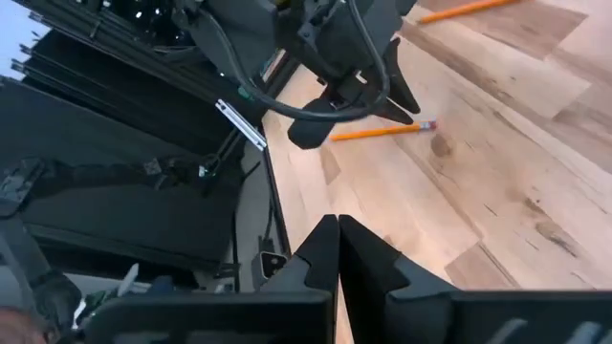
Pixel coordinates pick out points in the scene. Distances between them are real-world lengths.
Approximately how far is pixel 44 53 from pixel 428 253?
2.982m

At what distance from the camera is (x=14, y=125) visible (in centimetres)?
196.8

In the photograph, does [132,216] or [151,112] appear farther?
[151,112]

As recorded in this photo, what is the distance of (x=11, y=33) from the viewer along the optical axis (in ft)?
6.838

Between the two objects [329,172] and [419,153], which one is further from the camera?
[329,172]

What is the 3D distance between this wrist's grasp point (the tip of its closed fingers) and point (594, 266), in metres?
0.192

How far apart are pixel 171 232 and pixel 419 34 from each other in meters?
2.498

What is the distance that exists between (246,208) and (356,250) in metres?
2.797

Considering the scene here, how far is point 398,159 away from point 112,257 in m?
2.519

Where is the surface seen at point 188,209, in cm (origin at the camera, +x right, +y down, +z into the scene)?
(-102.5, 29.9, 260.0)

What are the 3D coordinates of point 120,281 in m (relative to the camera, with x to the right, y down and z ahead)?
(-1.458, 0.819, 2.350)

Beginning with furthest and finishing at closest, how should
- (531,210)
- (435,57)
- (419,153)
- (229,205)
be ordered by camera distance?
(229,205)
(435,57)
(419,153)
(531,210)

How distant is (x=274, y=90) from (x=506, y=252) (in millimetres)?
606

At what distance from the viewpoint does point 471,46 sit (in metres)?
0.330

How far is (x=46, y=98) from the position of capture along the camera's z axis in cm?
217.5

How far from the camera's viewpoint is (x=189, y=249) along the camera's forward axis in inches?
99.85

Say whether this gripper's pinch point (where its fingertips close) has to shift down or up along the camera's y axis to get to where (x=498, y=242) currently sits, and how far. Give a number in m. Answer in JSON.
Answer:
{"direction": "down", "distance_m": 0.035}

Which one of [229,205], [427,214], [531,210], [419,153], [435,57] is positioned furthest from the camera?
[229,205]

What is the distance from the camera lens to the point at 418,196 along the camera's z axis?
12.42 inches

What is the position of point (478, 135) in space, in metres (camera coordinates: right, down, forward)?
(0.155, -0.036, 0.288)

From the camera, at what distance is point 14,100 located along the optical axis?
2.038 meters

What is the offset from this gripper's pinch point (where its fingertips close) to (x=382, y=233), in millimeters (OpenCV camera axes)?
(67, 45, 225)

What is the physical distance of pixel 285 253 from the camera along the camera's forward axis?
458mm

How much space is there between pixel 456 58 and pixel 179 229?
256.3cm

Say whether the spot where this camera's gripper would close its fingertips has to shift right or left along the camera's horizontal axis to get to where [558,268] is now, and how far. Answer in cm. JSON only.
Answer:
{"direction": "right", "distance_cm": 15.6}

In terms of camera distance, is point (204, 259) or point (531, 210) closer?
point (531, 210)

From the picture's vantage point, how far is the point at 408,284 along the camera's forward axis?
0.060 metres
